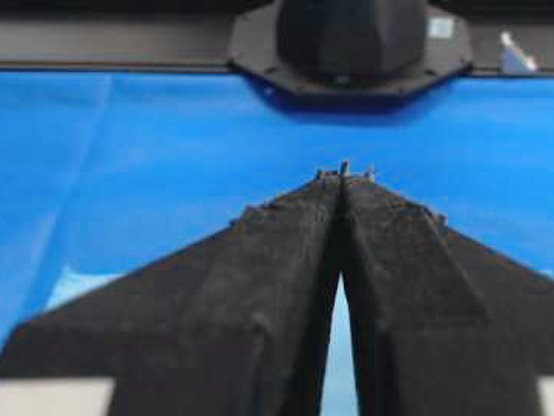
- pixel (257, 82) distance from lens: 0.773 m.
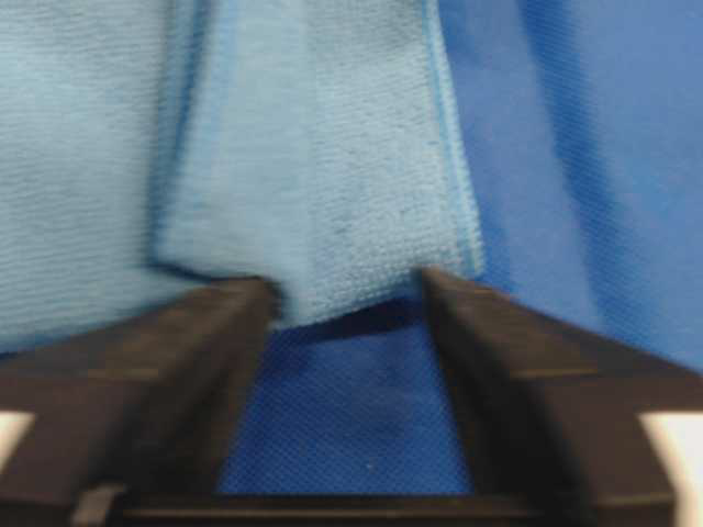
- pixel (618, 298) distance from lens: 0.166 m.
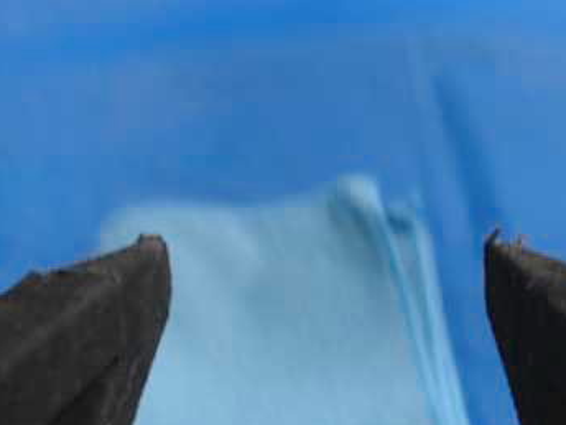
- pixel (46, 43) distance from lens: 0.609 m.
